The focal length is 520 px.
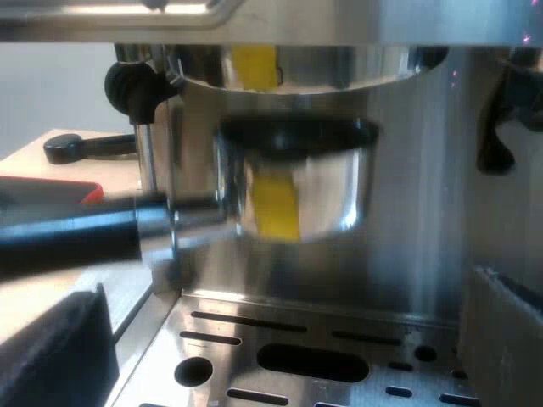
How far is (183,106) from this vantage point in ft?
0.842

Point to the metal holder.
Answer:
[296, 195]

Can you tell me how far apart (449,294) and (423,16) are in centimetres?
18.8

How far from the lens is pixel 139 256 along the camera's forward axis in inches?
7.23

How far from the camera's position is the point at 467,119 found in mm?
228

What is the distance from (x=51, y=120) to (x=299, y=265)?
2.467ft

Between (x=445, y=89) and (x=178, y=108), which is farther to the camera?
(x=178, y=108)

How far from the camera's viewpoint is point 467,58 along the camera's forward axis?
0.216 m

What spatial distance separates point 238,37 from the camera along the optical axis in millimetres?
120

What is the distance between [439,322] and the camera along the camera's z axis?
0.898ft

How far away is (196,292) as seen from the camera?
1.007 ft

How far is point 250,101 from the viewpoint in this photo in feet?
0.800

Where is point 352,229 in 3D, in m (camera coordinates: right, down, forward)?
(0.037, 0.008, 0.263)

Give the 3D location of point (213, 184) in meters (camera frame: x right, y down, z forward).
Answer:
(-0.034, -0.015, 0.271)

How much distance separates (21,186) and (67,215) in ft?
1.299

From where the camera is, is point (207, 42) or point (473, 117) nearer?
point (207, 42)

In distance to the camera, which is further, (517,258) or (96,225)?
(517,258)

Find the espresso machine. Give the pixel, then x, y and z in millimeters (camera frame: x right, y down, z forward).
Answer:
[424, 170], at (68, -20, 241)

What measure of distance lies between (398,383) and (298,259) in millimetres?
80
